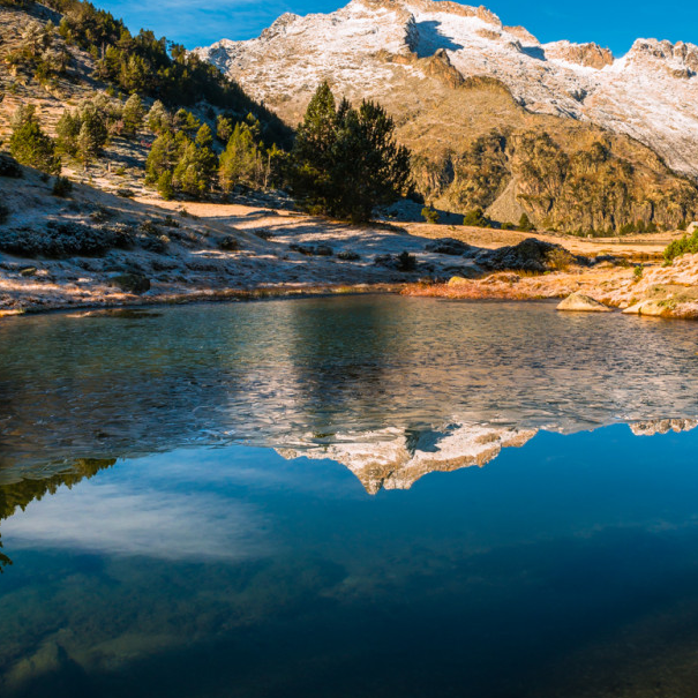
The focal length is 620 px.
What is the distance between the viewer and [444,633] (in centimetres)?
377

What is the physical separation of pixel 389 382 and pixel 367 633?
7.86 meters

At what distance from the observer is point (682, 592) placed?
4162 millimetres

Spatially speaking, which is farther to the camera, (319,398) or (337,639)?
(319,398)

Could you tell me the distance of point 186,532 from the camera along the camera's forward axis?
5401mm

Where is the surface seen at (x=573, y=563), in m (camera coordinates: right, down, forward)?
(1.64, 1.56, 4.57)

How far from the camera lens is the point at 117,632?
396cm

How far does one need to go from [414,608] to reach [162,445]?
4.77 m

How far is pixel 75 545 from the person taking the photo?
17.0ft

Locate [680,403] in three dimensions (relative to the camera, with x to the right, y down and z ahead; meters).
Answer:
(5.26, 0.86, 9.68)

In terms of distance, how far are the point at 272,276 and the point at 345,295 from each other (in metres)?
6.31

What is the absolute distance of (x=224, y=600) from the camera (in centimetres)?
428

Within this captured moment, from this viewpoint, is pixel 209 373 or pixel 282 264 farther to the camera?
pixel 282 264

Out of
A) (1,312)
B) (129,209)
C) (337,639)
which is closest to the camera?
(337,639)

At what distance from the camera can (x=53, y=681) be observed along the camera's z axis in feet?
11.6

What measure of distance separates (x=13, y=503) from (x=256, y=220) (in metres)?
53.9

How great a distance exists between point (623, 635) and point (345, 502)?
9.06ft

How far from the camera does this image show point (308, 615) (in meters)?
4.03

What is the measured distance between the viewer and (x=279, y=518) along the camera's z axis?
18.3ft

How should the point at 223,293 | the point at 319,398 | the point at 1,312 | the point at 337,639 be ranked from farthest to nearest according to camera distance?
the point at 223,293 > the point at 1,312 > the point at 319,398 > the point at 337,639

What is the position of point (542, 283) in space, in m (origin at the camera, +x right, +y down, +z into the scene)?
(12.41, -4.23, 39.09)

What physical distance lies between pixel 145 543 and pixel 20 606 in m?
1.07

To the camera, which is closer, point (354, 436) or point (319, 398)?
point (354, 436)
